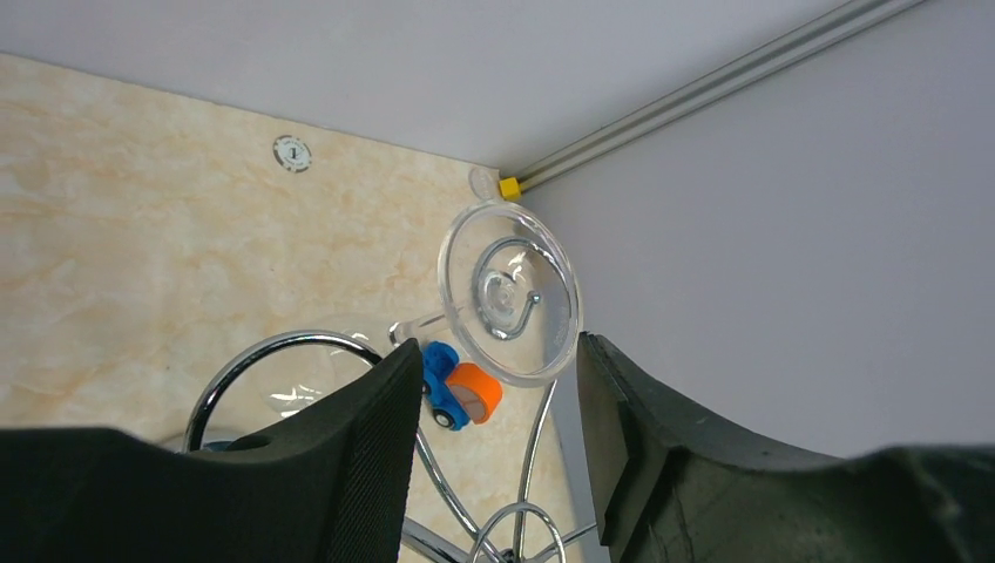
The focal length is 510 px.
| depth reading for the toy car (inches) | 21.4 |
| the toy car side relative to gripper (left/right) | left |
